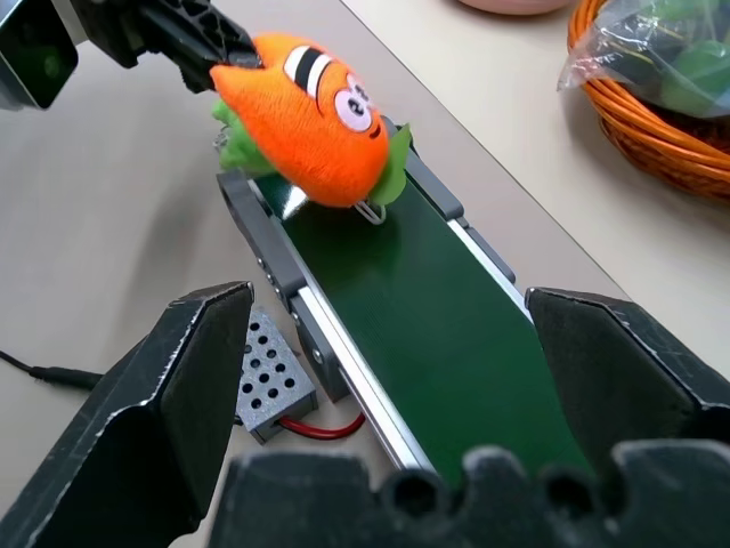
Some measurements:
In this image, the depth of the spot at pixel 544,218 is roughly 337 mm.
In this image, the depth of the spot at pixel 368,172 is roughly 211 mm.
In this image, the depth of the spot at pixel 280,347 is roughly 244 mm.
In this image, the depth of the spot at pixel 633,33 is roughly 311 mm.
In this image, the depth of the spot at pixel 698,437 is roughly 58 mm.
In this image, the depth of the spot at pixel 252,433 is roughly 219 mm.
